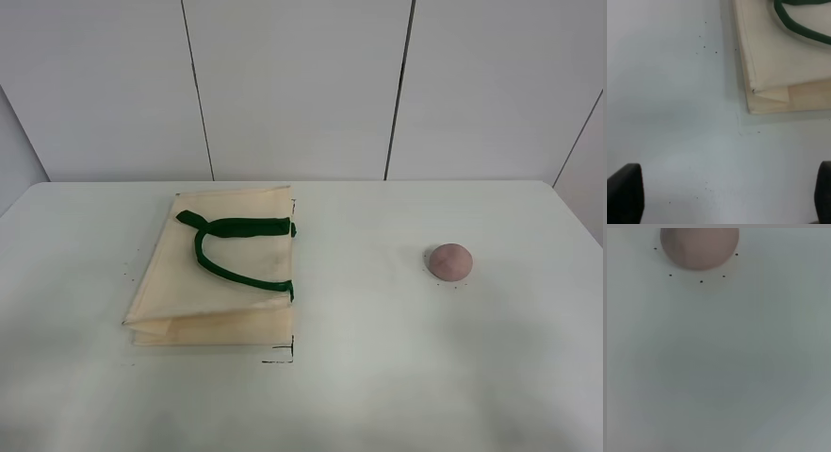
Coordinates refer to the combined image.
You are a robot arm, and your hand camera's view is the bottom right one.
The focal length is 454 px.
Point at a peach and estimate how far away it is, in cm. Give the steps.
Pixel: (699, 233)
Edges: (660, 233), (739, 233)
Size in pixels = 739 − 660 = 79 px
Real size ≈ 8.1 cm
Depth = focal length × real size / size in pixels = 454 × 8.1 / 79 = 46.5 cm
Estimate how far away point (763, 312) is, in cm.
45.2
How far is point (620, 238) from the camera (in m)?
0.522
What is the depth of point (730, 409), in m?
0.386
